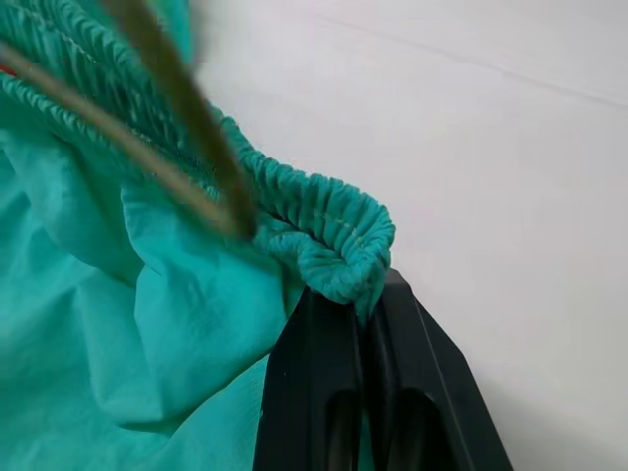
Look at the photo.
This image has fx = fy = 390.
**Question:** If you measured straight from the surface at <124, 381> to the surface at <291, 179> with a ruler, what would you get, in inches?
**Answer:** 3.1

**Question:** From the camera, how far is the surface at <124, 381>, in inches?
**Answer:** 4.3

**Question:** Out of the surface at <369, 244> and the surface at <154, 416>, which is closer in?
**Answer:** surface at <369, 244>

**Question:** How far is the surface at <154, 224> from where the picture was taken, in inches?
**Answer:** 4.5

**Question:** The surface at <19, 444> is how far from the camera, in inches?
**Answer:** 4.5

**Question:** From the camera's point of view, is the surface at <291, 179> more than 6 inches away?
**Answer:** No

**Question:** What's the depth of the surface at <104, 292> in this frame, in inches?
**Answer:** 5.0

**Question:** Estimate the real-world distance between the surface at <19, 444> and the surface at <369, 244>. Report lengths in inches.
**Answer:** 4.9

